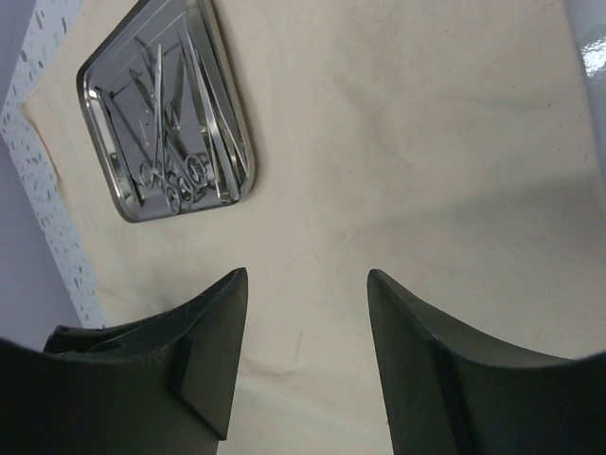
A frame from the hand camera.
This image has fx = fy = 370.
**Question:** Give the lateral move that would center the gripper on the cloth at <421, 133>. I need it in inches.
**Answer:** right 2.2

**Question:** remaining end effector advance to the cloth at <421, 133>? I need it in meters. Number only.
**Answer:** 0.074

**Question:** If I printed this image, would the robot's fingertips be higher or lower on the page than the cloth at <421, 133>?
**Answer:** lower

